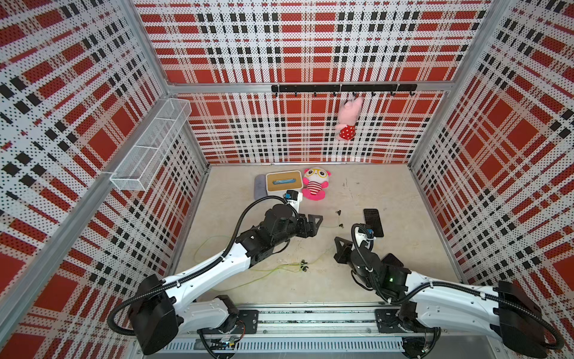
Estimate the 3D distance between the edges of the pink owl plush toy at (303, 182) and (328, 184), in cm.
12.3
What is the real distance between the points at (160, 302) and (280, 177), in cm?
73.4
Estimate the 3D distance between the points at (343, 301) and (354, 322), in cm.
7.2
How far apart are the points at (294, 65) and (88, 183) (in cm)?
76.7
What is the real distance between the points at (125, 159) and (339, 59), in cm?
81.6
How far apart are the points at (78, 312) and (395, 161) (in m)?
1.396
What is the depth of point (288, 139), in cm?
117.1
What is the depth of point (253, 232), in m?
0.592
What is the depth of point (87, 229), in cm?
58.3
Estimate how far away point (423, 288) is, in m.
0.527
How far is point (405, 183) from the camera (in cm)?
115.1
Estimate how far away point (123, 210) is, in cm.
70.6
